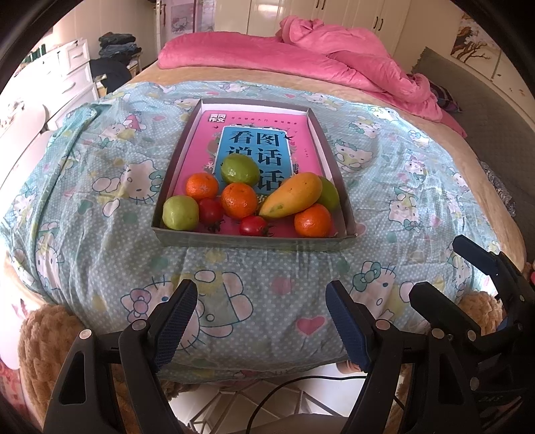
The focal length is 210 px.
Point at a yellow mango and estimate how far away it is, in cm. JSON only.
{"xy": [300, 192], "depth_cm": 20.8}
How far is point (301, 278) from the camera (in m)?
0.219
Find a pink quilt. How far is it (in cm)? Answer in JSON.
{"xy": [374, 74], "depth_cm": 56.9}
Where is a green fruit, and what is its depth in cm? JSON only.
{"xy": [181, 210], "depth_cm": 19.2}
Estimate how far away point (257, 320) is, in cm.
19.4
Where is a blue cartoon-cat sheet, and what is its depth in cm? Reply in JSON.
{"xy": [108, 162], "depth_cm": 26.2}
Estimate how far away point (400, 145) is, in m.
0.443
